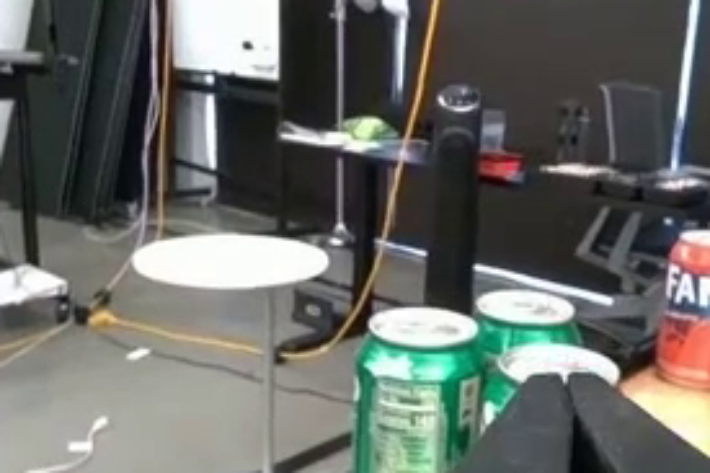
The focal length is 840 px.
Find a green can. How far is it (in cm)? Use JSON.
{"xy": [525, 316], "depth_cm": 43.2}
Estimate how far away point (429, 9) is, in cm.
367.8
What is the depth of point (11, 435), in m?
2.348
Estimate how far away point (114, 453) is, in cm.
228.8
